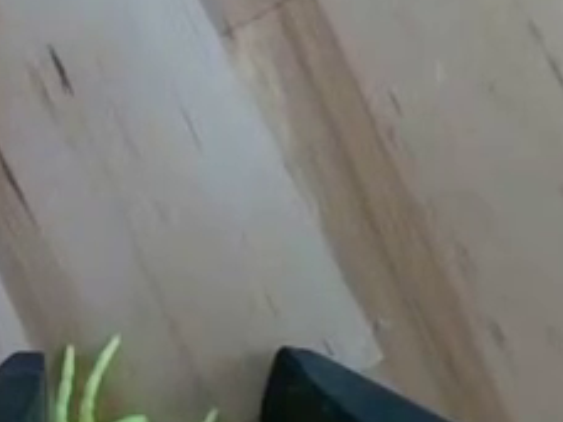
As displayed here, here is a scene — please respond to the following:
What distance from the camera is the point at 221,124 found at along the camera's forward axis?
0.092 meters

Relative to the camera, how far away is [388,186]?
0.092 meters

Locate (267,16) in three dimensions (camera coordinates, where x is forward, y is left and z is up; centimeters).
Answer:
(9.2, 0.2, 2.2)

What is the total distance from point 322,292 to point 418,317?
1.1 centimetres

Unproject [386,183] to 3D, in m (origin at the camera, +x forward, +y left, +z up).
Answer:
(0.092, -0.011, 0.003)

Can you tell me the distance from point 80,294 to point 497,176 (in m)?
0.048

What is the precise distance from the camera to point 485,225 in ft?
0.303

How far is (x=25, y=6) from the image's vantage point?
0.300 ft

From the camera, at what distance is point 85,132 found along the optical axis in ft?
0.300

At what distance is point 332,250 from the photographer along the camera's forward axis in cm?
9.2

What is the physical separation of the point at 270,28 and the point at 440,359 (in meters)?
0.041

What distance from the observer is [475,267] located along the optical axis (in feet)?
0.303

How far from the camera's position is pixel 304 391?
8.2cm

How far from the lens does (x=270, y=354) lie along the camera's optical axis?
9.2cm

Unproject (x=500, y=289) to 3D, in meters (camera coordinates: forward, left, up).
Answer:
(0.092, -0.023, -0.009)
